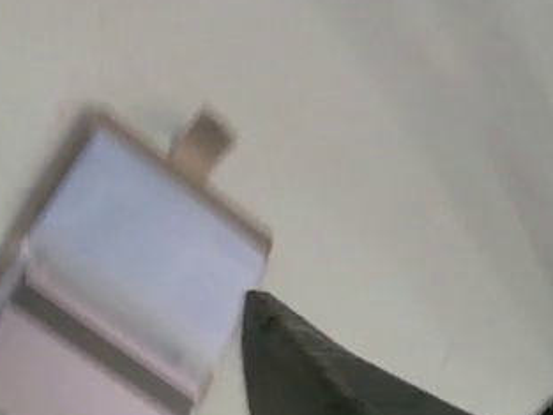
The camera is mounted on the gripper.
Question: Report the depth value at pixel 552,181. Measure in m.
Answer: 0.535 m, roughly.

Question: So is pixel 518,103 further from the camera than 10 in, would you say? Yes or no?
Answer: yes

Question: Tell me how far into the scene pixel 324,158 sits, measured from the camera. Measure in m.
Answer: Somewhere near 0.417 m.

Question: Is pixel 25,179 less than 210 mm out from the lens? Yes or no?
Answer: no

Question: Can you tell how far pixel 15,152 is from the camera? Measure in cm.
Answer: Approximately 30.6 cm.

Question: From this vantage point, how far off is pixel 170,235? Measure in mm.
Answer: It's 324 mm away.

